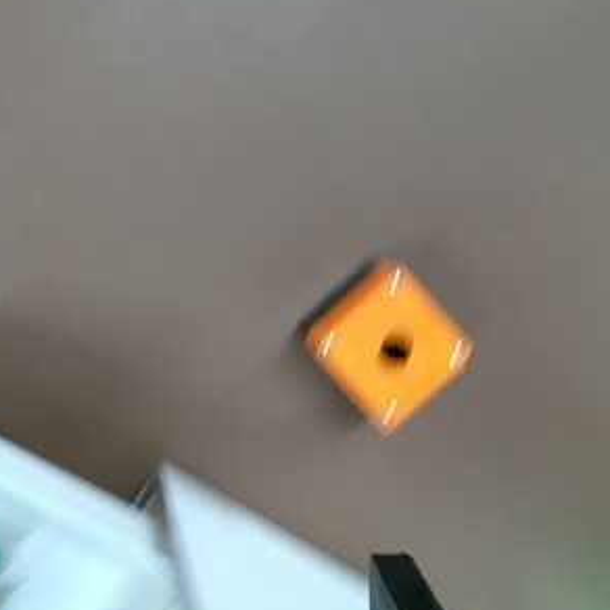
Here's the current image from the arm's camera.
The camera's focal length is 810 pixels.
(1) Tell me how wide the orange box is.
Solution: 3.2 inches
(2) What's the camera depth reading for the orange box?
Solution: 20.6 inches
